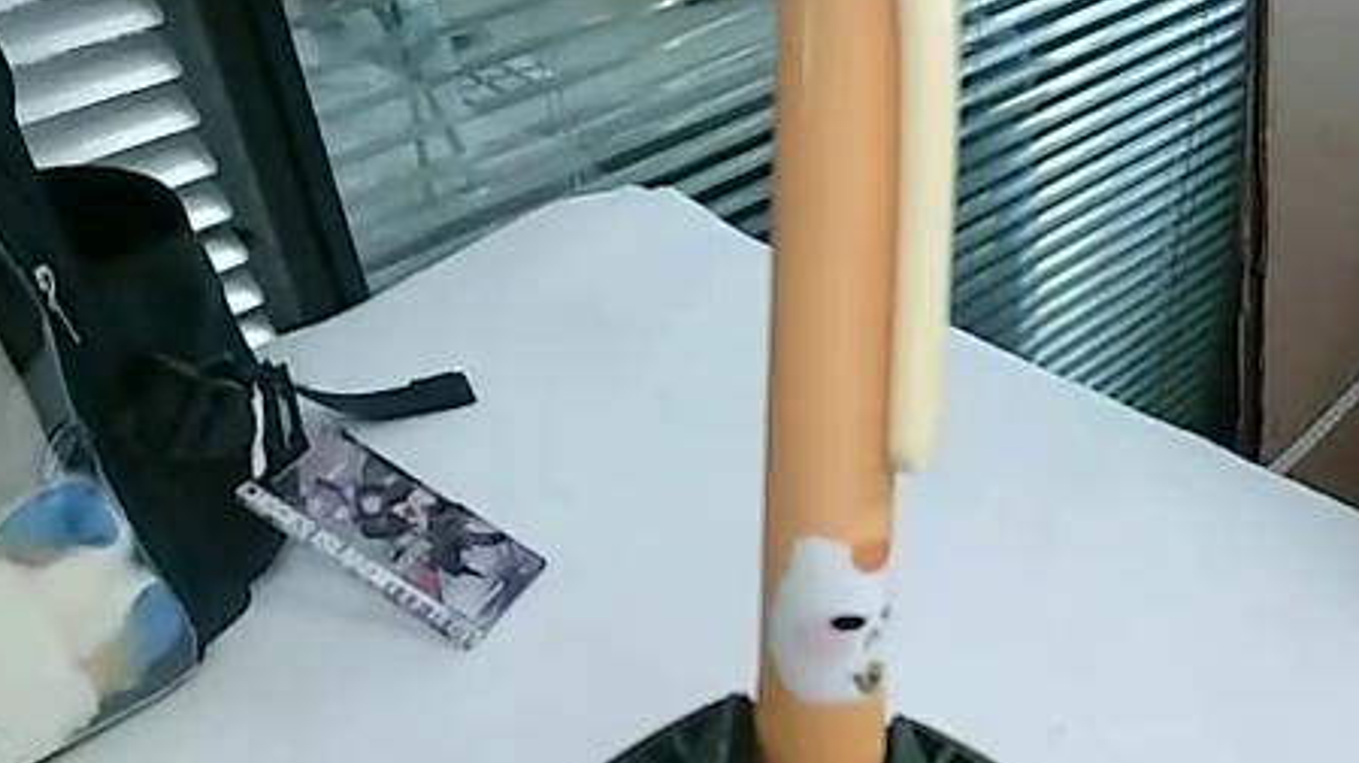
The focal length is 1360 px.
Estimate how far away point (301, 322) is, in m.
0.625
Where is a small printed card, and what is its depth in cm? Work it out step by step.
Position in the image: (346, 498)
Endpoints: (294, 467), (507, 605)
Apparent size = √((507 - 294)² + (605 - 467)²) = 254 px
Actual size ≈ 8.9 cm
Distance = focal length · actual size / apparent size = 1360 · 8.9 / 254 = 47.7 cm
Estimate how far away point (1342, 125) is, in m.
1.125
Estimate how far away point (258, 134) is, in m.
0.577
